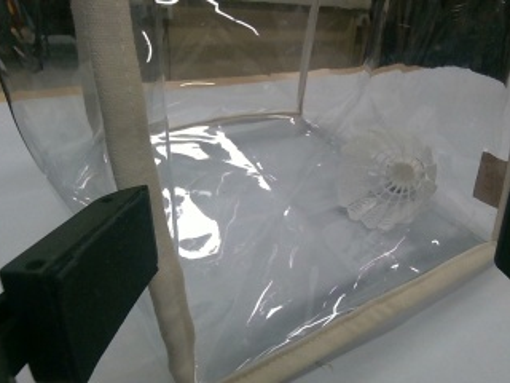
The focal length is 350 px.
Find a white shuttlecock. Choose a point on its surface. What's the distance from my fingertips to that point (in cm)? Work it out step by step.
Where the fingertips would meet: at (319, 211), depth ~ 11.2 cm
White shuttlecock: at (388, 166), depth ~ 29.8 cm
Forward = object depth - fingertip depth = 29.8 - 11.2 = 18.6 cm
Right of the fingertips ~ 7.7 cm
Down from the fingertips ~ -2.7 cm
Distance = sqrt(forward**2 + right**2 + down**2) = sqrt(18.6**2 + 7.7**2 + (-2.7)**2) = 20.3 cm
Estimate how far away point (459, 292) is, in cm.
18.3
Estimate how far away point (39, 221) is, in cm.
19.9
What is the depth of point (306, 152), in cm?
31.1
